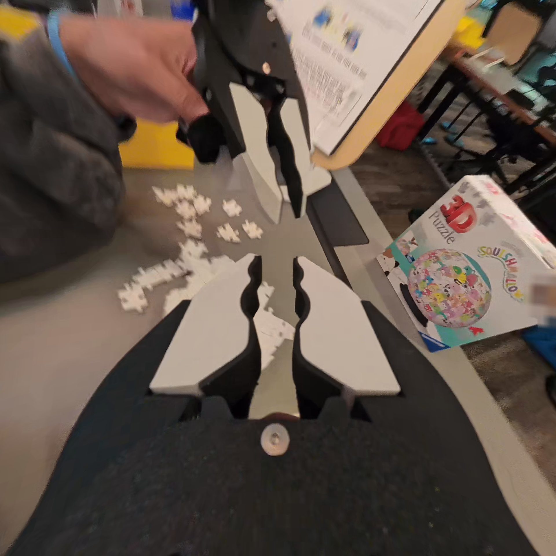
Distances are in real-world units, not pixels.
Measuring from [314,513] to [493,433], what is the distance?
475 millimetres

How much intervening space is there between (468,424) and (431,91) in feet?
10.331

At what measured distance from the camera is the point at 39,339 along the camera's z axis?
0.257 meters

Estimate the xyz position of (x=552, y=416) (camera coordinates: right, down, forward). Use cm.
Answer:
(142.8, 71.8, 121.1)

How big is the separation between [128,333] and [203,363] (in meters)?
0.270

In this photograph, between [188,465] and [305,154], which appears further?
[305,154]

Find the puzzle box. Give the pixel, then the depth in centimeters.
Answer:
[469, 270], 31.6 centimeters

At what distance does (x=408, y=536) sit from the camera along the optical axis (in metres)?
0.038

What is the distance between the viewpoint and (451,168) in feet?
7.341

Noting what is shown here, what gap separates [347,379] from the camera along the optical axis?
6.5cm

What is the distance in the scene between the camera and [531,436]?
1.127 m

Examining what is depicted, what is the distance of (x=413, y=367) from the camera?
69mm

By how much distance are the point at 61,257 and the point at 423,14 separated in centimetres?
52.6

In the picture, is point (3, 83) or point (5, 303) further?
point (5, 303)

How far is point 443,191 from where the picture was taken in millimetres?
2091

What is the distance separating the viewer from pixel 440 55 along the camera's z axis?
4027 millimetres

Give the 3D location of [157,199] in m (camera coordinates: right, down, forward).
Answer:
(-0.200, -0.131, 0.389)

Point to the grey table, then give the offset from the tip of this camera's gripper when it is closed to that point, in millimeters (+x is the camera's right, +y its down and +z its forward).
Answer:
(60, 346), offset (-240, 86, 115)

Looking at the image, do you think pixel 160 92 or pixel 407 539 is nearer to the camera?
pixel 407 539
